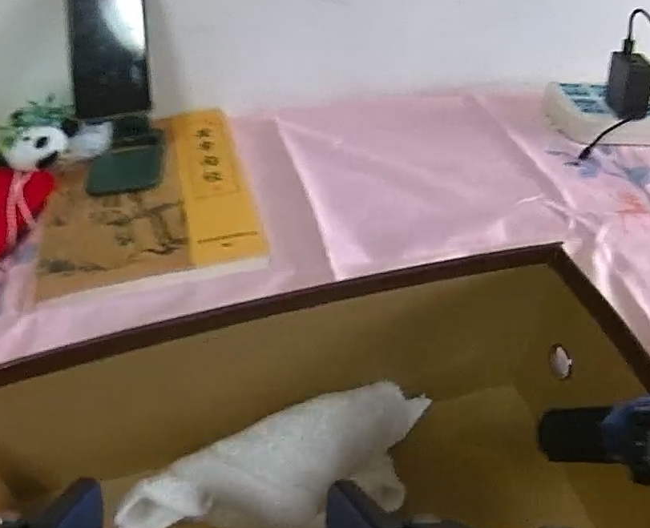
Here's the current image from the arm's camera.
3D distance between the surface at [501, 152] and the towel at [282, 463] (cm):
41.3
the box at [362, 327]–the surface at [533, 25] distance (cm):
51.2
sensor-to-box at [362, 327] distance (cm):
28.5
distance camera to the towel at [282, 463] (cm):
26.3
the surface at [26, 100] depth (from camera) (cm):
53.6
